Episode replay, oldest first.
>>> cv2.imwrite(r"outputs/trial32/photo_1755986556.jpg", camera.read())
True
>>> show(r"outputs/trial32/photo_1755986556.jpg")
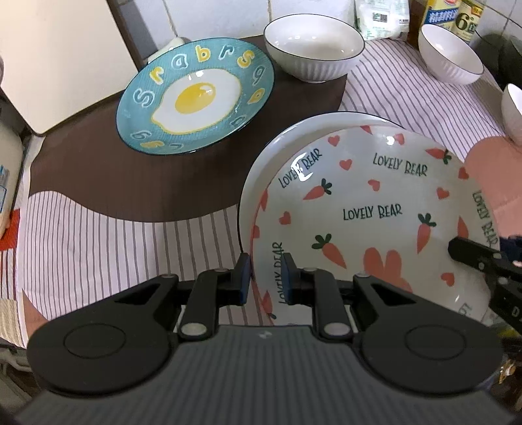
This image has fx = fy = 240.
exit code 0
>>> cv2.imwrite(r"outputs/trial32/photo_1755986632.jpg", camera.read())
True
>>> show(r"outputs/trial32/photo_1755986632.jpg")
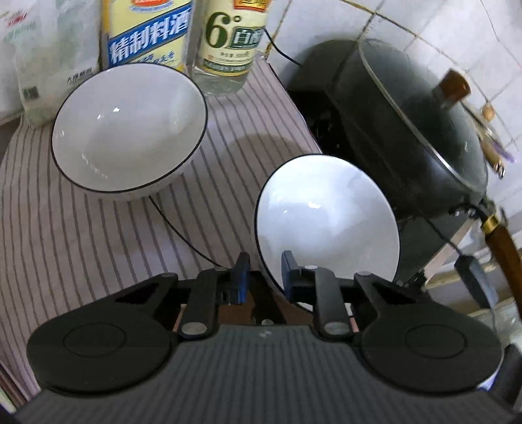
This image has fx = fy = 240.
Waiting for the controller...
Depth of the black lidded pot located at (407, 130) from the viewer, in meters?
~0.200m
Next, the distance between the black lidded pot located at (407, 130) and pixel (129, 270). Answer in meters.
~0.268m
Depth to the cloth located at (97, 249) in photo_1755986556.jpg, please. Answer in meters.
~0.214m
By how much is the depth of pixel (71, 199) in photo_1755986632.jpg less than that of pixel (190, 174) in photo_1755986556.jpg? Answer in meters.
0.083m
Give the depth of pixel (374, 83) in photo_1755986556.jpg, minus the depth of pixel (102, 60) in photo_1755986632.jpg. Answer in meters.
0.107m
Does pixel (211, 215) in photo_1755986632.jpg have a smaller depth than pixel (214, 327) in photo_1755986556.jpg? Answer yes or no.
no
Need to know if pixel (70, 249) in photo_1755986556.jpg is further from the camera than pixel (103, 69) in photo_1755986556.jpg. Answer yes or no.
no
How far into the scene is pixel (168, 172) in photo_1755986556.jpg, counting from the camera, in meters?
~0.240m
